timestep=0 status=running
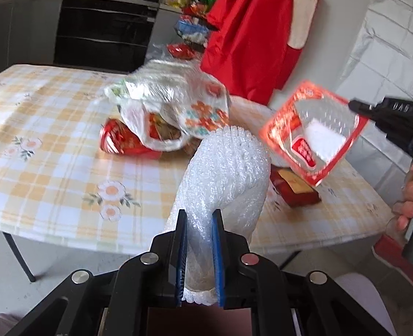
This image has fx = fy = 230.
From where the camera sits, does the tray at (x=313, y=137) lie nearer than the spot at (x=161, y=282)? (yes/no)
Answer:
No
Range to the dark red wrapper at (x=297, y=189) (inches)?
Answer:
About 15.2 inches
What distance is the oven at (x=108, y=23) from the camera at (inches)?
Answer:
About 60.9 inches
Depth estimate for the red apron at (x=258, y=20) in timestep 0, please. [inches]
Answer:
About 24.1 inches
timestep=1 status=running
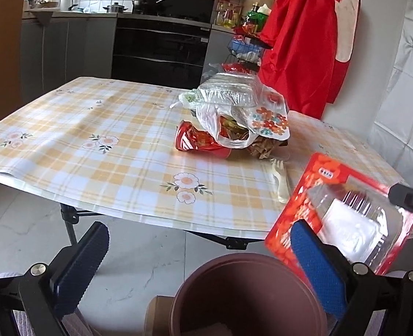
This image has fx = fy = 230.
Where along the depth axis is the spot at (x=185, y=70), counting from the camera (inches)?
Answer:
About 79.4 inches
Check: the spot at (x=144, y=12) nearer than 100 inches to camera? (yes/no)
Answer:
Yes
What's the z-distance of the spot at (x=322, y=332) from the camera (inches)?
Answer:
About 10.2 inches
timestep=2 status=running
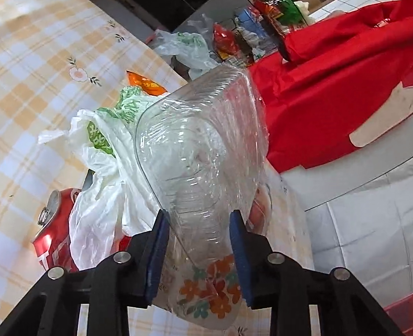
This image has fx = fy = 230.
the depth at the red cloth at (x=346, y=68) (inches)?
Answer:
About 17.1 inches
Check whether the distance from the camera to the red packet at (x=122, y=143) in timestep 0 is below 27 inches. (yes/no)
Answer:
Yes
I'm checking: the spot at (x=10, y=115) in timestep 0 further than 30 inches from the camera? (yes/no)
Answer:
No
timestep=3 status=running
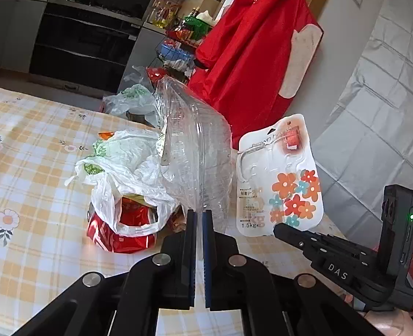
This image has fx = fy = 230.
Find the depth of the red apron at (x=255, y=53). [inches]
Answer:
About 24.6 inches
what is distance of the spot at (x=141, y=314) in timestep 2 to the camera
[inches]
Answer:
About 7.8 inches
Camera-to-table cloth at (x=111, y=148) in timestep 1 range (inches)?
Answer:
About 14.8 inches
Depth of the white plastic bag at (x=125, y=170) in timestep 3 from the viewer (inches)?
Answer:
About 11.9 inches
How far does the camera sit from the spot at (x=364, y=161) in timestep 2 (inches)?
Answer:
About 25.8 inches
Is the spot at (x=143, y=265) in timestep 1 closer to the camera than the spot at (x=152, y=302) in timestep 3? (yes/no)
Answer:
No
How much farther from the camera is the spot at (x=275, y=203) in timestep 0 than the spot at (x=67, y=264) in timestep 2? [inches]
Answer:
10.0 inches
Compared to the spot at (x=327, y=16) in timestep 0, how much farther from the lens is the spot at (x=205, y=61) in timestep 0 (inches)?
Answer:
About 12.9 inches
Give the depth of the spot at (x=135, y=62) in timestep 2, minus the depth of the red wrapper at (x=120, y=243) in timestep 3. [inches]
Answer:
4.3 inches
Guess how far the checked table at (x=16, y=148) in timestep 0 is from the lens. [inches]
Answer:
About 10.4 inches
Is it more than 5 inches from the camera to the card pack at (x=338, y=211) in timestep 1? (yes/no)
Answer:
Yes
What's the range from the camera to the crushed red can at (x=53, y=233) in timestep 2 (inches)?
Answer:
About 5.1 inches
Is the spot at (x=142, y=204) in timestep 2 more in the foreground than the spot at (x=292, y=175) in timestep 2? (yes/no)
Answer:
Yes
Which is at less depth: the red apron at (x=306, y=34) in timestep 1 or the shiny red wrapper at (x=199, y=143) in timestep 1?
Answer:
The shiny red wrapper
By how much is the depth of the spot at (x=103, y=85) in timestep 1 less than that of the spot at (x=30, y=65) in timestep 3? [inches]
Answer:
28.8 inches
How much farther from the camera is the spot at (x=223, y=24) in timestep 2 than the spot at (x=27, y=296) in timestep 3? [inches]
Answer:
46.8 inches
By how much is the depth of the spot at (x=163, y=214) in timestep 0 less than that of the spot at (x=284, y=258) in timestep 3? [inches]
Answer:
6.4 inches
